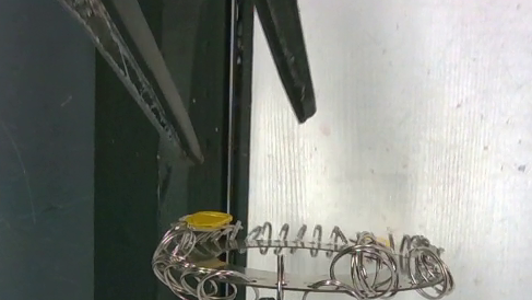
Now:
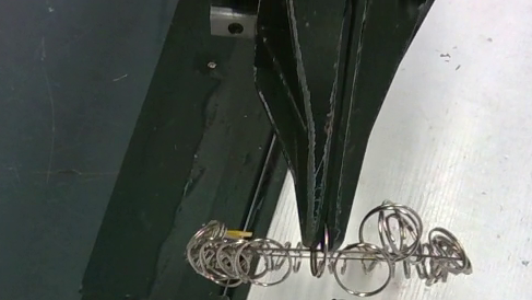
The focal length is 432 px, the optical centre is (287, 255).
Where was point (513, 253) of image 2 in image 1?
[506, 161]
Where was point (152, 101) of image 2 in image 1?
[102, 114]
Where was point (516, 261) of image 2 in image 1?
[511, 169]
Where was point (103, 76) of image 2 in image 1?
[51, 104]
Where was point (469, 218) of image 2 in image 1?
[449, 137]
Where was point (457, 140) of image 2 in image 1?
[415, 56]
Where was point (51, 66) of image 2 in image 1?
[3, 110]
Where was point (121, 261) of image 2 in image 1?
[122, 278]
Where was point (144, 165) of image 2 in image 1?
[115, 181]
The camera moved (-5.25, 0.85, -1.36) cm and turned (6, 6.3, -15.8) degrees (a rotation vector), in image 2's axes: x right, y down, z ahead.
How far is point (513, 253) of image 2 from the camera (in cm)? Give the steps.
Match in image 1: (506, 161)
Lens distortion: small
Without the rotation = (506, 161) rotated by (-6, -6.3, 15.8) degrees = (458, 263)
Shift in x = 458 - 513 = -55 px
Pixels from centre = 458 - 287 = 171 px
Depth = (focal length · move right - pixels from centre · move ahead) / shift = (432 · (-5.25) - 171 · (-1.36)) / (-55) = (-2268 - (-232.56)) / (-55) = -2035.44 / (-55) = 37.0 cm
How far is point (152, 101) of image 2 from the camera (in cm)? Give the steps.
Match in image 1: (102, 114)
Lens distortion: small
Without the rotation = (102, 114) rotated by (-6, -6.3, 15.8) degrees = (92, 105)
Shift in x = 92 - 152 = -60 px
Pixels from centre = 92 - 287 = -195 px
Depth = (focal length · move right - pixels from centre · move ahead) / shift = (432 · (-5.25) - (-195) · (-1.36)) / (-60) = (-2268 - 265.2) / (-60) = -2533.2 / (-60) = 42.2 cm
